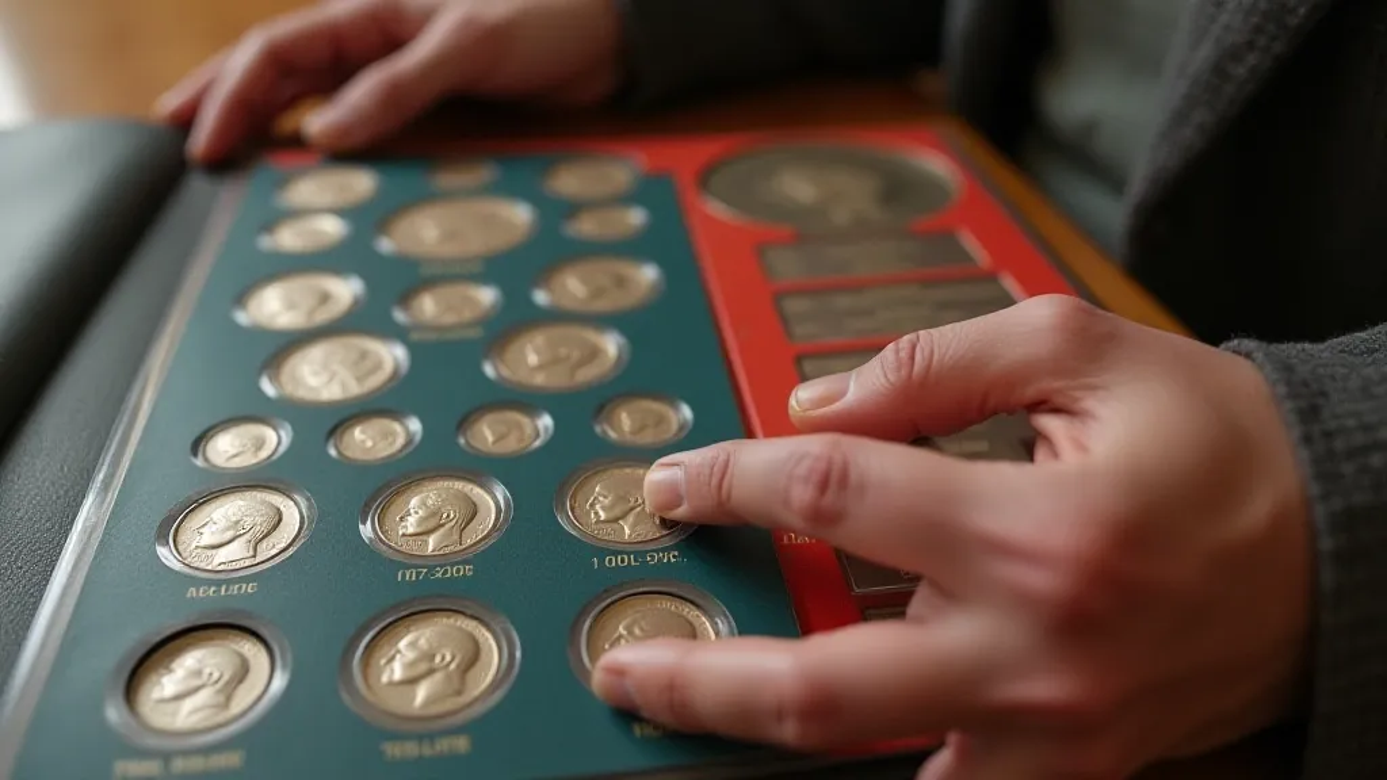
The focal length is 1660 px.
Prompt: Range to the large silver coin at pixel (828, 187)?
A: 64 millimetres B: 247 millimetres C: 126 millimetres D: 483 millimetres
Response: D

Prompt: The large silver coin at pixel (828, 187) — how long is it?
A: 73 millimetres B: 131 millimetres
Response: A

